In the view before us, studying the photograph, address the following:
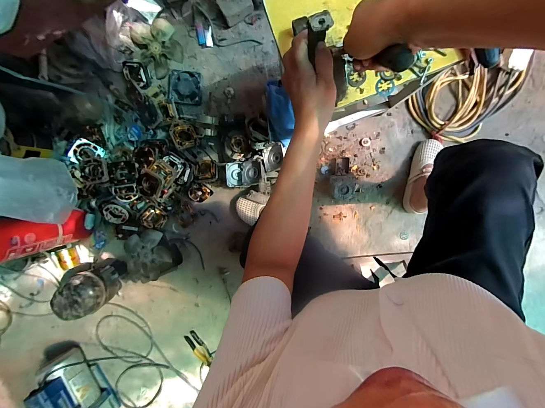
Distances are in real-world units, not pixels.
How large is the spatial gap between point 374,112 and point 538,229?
70.6cm

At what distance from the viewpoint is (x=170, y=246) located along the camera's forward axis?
0.881 meters

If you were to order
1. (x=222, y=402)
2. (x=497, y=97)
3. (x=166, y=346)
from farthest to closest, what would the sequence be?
(x=166, y=346) > (x=497, y=97) > (x=222, y=402)

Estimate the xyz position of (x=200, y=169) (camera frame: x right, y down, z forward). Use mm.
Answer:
(-264, -126, 886)

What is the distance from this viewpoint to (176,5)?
84.6 cm

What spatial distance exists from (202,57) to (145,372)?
1245 millimetres

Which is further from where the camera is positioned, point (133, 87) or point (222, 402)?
point (133, 87)

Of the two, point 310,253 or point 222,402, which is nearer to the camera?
point 222,402

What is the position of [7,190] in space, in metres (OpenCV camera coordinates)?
(-0.459, -0.023, 0.419)

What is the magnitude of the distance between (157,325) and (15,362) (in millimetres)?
662

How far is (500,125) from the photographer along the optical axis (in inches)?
31.85

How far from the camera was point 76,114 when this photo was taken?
2.816 ft

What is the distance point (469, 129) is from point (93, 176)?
1260 mm

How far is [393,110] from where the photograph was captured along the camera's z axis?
2.750ft

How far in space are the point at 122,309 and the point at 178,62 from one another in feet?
3.182

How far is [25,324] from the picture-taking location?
102.0 cm

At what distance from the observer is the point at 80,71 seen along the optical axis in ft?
2.802

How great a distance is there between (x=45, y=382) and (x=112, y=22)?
1246 millimetres

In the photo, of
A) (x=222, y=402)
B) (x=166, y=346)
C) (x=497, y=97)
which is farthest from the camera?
(x=166, y=346)

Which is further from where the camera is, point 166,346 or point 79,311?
point 166,346

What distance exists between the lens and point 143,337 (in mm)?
984

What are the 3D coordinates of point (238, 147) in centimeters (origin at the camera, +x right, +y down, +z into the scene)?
(-12.6, -20.7, 88.8)

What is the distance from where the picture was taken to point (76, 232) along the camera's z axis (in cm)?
89.4
